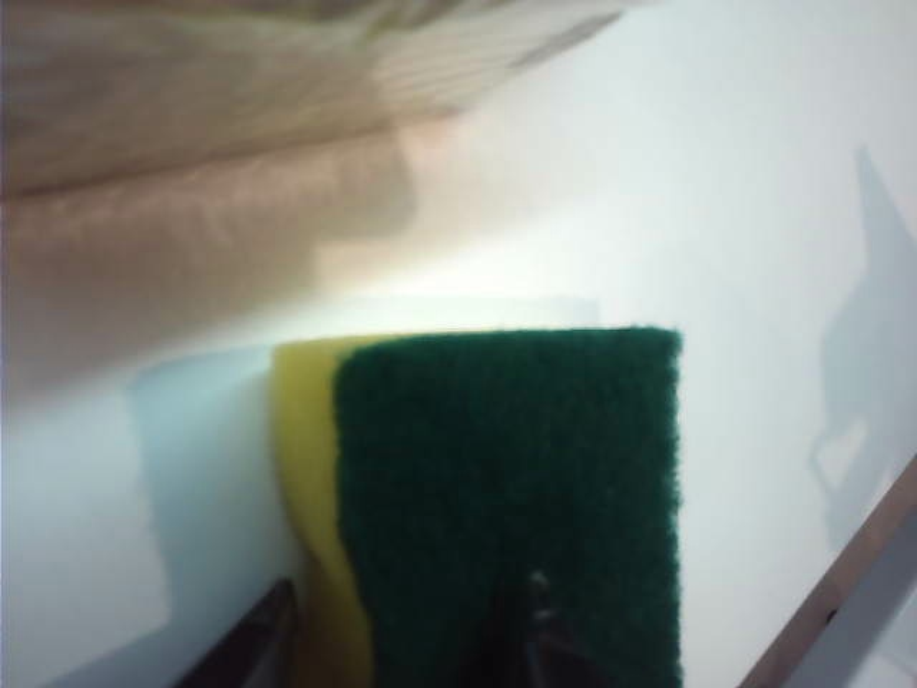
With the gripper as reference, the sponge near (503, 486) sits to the right.
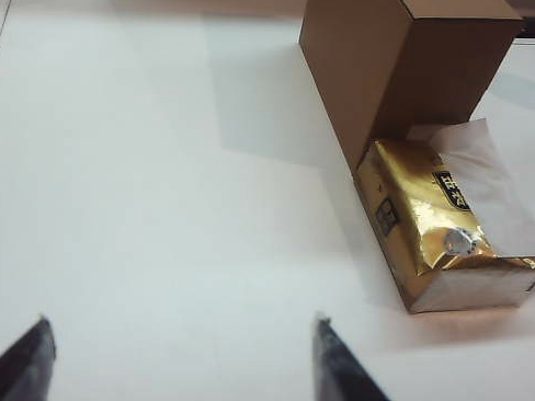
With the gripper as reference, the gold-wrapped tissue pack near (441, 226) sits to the right.
